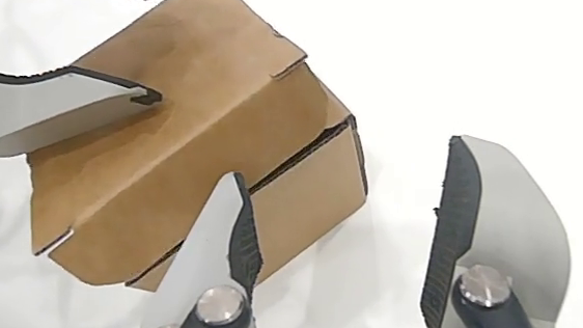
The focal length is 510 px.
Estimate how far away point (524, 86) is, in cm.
24.2
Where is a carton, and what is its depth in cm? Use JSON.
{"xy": [202, 103], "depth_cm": 14.5}
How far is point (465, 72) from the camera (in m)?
0.25
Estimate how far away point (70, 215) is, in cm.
13.9
